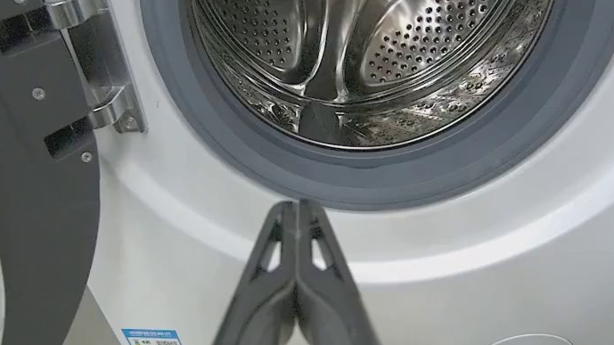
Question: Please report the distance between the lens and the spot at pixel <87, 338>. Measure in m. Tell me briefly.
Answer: Around 0.662 metres.

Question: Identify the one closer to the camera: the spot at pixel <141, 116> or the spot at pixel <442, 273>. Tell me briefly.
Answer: The spot at pixel <141, 116> is closest.

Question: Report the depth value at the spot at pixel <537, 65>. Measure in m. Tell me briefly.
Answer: Its depth is about 0.360 metres.

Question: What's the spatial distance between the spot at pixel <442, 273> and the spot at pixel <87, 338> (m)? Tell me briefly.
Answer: Approximately 0.553 metres.

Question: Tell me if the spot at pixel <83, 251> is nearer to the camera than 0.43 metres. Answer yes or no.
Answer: Yes.

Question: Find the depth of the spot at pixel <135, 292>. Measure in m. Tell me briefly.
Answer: The camera is 0.471 metres from the spot at pixel <135, 292>.

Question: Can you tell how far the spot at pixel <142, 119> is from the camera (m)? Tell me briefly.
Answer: The depth is 0.360 metres.

